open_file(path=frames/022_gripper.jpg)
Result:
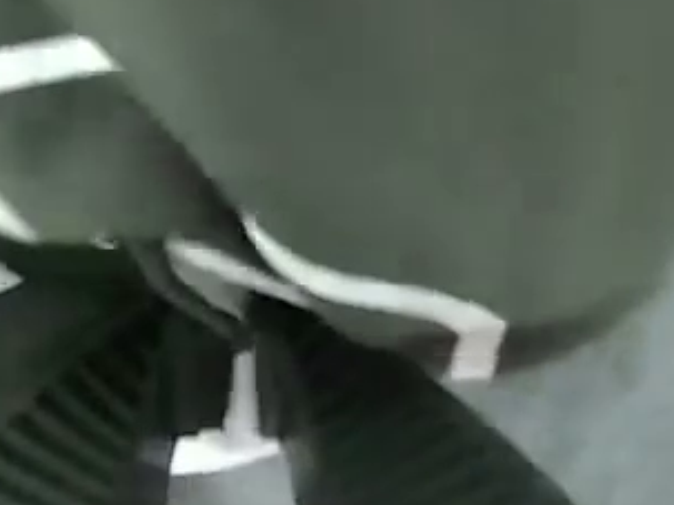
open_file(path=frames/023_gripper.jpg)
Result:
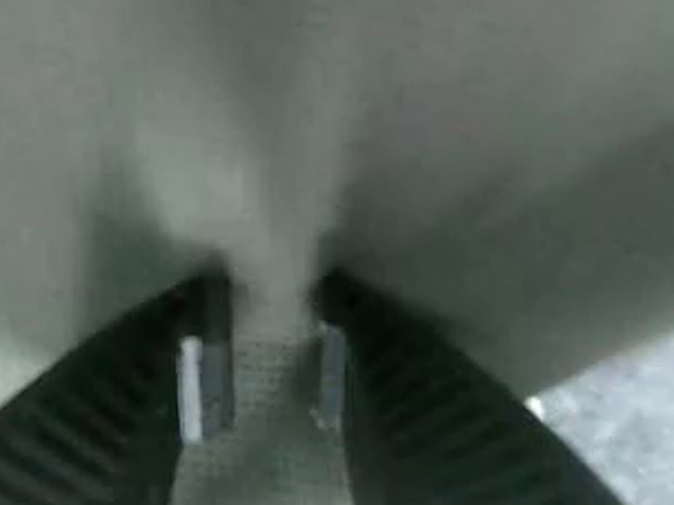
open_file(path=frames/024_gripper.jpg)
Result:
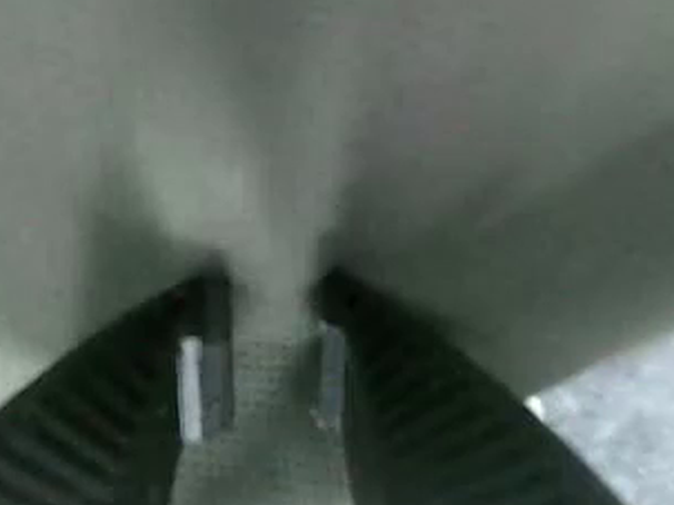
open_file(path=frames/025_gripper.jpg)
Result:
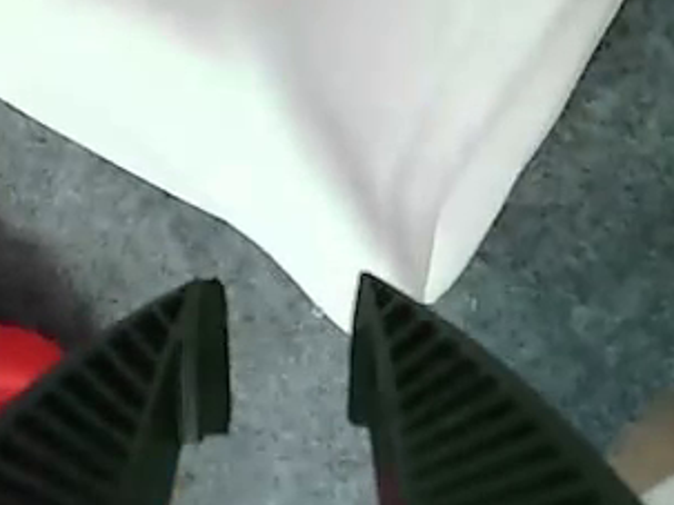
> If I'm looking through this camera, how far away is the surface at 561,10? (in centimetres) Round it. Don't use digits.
Eighteen centimetres.
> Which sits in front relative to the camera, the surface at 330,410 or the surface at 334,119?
The surface at 334,119.
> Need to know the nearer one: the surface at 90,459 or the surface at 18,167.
The surface at 90,459.
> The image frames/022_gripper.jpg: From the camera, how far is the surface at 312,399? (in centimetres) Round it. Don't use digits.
Eleven centimetres.
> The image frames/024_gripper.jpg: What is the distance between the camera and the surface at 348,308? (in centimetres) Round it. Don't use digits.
Twelve centimetres.
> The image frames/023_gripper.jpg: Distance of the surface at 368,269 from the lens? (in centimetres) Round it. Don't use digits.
Twelve centimetres.
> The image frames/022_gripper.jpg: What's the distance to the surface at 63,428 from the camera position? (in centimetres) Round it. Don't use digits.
Ten centimetres.
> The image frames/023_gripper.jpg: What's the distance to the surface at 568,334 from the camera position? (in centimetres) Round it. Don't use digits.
Thirteen centimetres.
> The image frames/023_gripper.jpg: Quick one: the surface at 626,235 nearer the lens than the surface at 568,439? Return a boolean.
True
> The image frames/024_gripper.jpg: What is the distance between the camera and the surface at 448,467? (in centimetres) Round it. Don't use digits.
Nine centimetres.
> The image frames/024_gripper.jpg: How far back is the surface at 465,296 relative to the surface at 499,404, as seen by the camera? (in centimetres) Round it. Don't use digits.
Two centimetres.
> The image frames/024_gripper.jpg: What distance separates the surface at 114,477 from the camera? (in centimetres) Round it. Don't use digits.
Nine centimetres.
